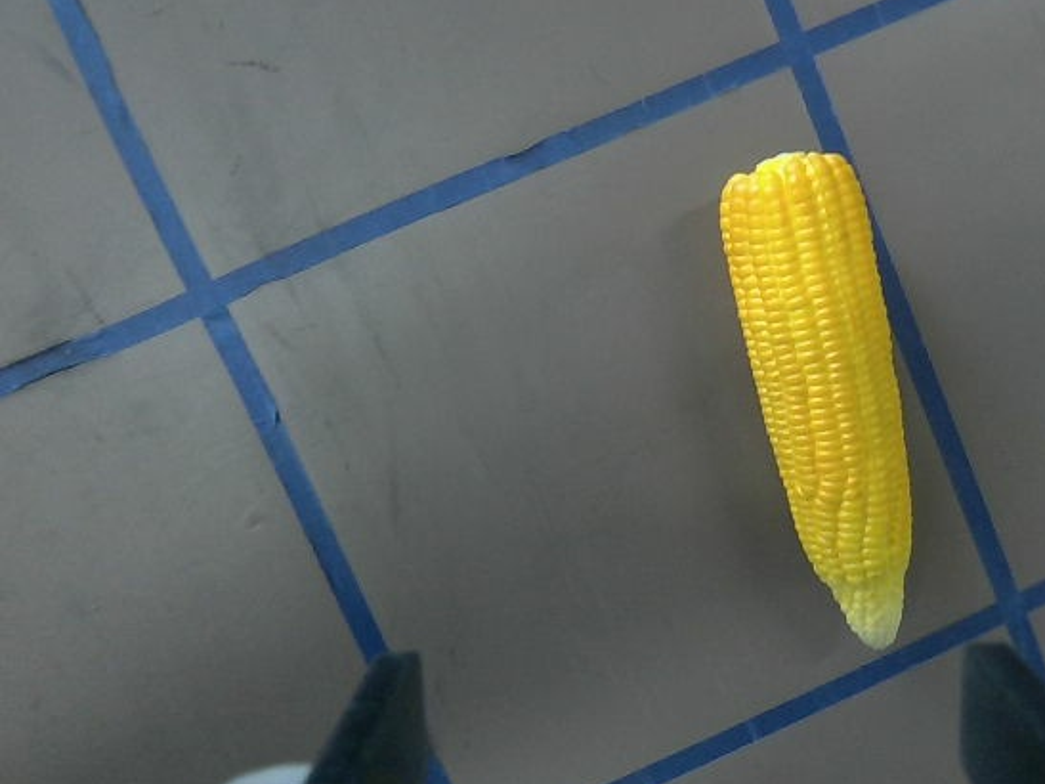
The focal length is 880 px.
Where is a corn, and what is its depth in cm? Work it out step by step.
Pixel: (795, 222)
Endpoints: (781, 156), (879, 647)
Apparent span = √((879 − 781)² + (647 − 156)²) = 501 px
True span ≈ 19.0 cm
Distance from the camera = focal length × true span / apparent span = 880 × 19.0 / 501 = 33.4 cm
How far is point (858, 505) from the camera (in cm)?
31.6
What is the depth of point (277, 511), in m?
0.341
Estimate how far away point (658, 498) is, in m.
0.352
